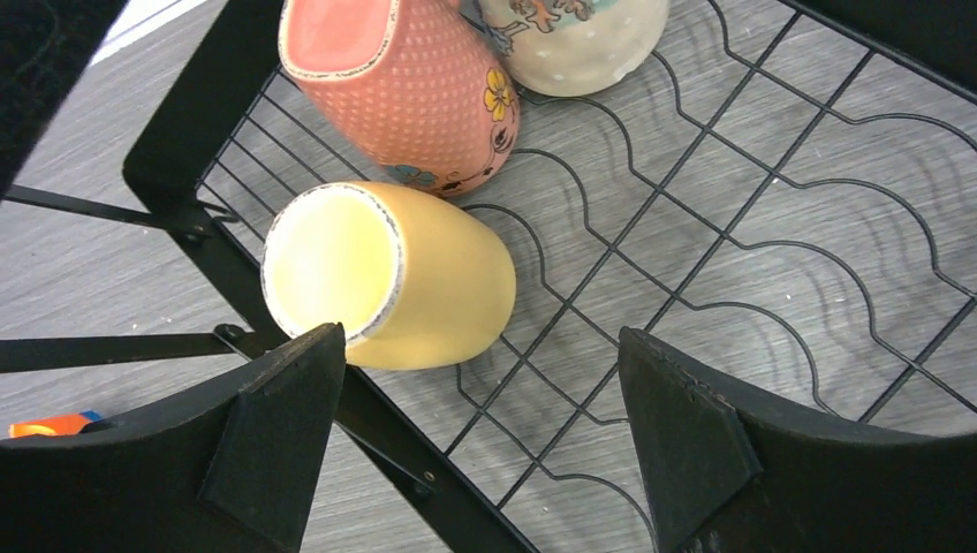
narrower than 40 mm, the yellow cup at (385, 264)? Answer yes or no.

no

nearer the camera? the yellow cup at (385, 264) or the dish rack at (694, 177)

the yellow cup

